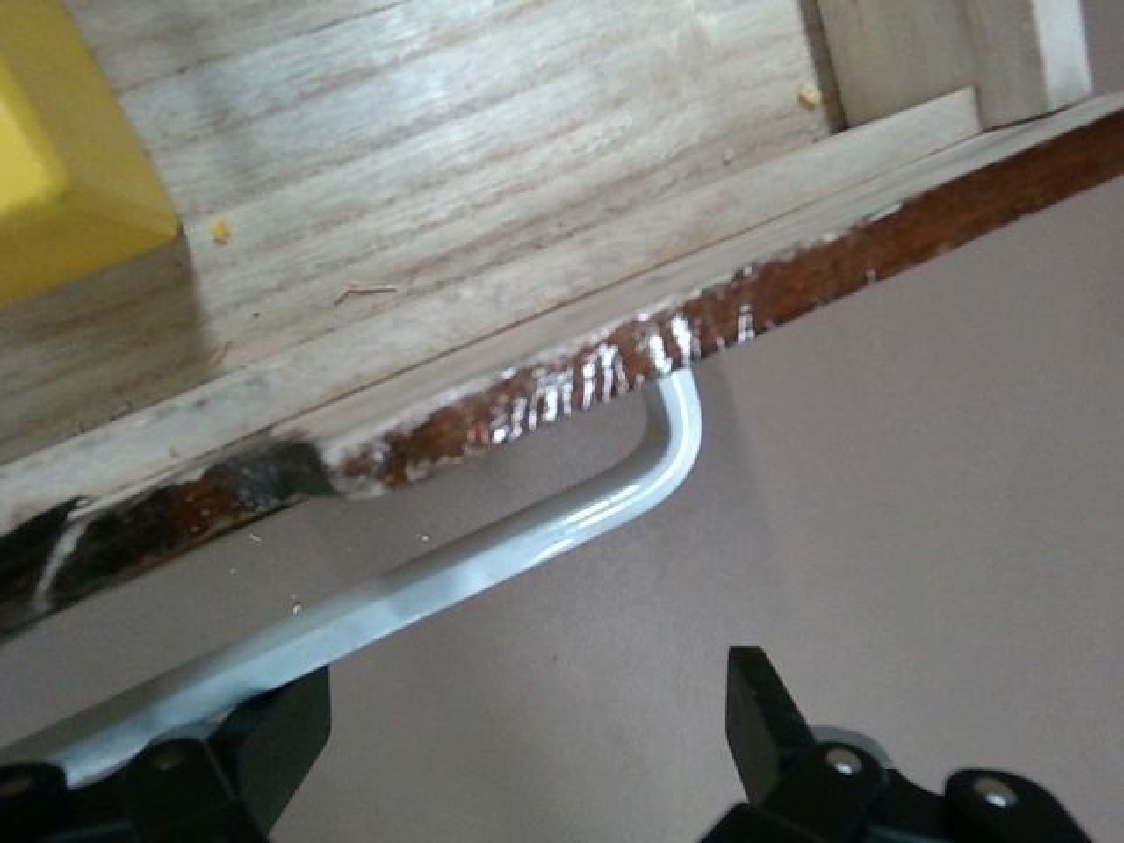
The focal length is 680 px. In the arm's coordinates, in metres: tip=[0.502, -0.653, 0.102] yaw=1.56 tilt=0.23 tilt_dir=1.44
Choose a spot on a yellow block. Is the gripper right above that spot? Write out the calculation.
Yellow block: at (83, 201)
Spot straight below the gripper: (478, 555)
Error right in the picture: about -0.069 m
Error up in the picture: about 0.104 m
Picture right, in the arm's axes = (cos(yaw), sin(yaw)) = (cos(1.56), sin(1.56)) = (0.011, 1.000)
Picture up, in the arm's axes = (-sin(yaw), cos(yaw)) = (-1.000, 0.011)
Move = error right * picture right + error up * picture up = -0.069 * (0.011, 1.000) + 0.104 * (-1.000, 0.011) = (-0.105, -0.068) m
New position = tip + move = (0.502, -0.653) + (-0.105, -0.068) = (0.397, -0.721) m
Length of the move = sqrt((-0.105)^2 + (-0.068)^2) = 0.125 m
Lined up (within 0.02 m)? 0.125 >= 0.02, so no
